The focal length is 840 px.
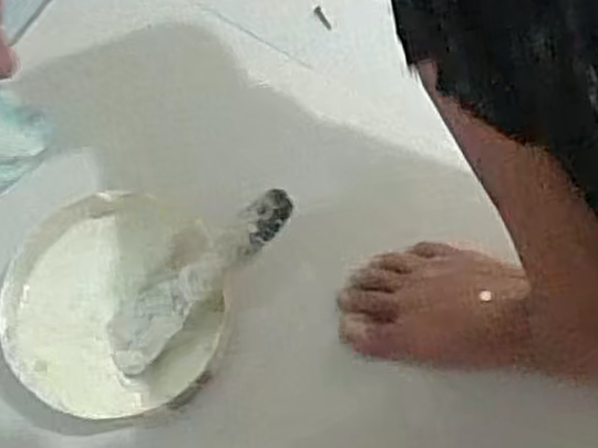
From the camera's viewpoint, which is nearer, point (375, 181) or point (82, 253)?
point (82, 253)

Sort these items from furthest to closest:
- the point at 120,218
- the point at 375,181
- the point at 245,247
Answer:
the point at 375,181 → the point at 120,218 → the point at 245,247

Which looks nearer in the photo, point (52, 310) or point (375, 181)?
point (52, 310)

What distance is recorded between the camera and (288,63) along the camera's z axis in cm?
79.0

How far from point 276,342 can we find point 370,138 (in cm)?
20.7

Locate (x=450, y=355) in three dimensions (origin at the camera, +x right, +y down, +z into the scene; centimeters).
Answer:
(12.0, 10.5, 66.8)

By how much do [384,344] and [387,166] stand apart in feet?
0.607

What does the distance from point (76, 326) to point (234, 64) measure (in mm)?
284

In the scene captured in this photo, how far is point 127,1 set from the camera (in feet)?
2.481

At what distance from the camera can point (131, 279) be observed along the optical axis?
2.265 ft

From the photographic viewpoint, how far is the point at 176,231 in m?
0.705

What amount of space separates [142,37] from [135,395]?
0.326m

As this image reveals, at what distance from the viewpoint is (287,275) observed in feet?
2.552

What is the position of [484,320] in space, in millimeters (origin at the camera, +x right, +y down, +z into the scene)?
(143, 74, 649)

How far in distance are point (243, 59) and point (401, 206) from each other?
202 millimetres

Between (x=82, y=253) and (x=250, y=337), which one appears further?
(x=250, y=337)

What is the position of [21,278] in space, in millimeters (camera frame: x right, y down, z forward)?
(-222, 43, 666)

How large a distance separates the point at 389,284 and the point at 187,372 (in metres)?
0.179

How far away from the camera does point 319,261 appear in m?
0.784

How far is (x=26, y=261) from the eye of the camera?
0.670m

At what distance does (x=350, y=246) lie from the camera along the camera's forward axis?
2.572 feet

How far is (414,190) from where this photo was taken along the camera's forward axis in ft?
2.561

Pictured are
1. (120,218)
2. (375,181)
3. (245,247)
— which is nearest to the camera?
(245,247)
